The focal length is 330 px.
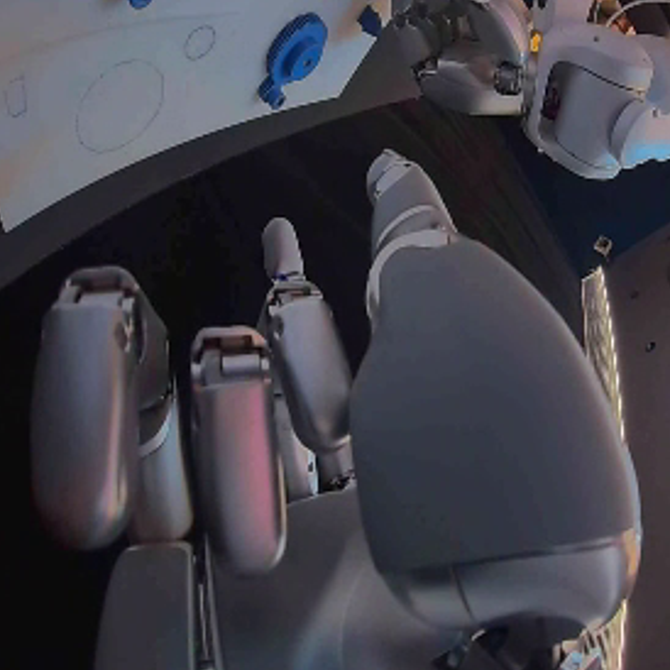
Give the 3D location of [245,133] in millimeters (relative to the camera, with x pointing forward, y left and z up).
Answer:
(331, 103, 176)

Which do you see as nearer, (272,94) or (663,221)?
(272,94)

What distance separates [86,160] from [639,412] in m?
1.889

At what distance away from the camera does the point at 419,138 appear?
4.334 ft

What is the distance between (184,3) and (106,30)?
0.045 metres

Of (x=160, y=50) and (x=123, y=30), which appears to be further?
(x=160, y=50)

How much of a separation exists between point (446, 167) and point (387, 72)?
1102 mm

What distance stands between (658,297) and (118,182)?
2.301 metres

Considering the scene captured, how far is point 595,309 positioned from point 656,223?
725 millimetres

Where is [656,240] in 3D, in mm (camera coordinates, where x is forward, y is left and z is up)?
(1518, -2180, 466)

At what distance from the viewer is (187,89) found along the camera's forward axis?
202 mm

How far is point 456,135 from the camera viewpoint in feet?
5.031

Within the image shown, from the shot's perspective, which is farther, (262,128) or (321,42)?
(262,128)

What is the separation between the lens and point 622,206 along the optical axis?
167.9cm

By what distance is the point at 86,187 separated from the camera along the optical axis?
204 mm

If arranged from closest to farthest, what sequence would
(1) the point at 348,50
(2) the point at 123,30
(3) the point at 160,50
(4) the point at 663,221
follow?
(2) the point at 123,30 → (3) the point at 160,50 → (1) the point at 348,50 → (4) the point at 663,221

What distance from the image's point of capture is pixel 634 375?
4.064 ft

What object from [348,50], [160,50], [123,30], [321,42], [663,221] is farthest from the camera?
[663,221]

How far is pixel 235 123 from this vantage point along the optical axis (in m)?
0.283

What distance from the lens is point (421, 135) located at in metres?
1.336

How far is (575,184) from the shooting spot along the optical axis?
6.055 ft

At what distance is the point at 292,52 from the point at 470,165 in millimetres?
1626

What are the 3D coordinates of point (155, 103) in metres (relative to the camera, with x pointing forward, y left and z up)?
(0.190, 0.129, 0.125)
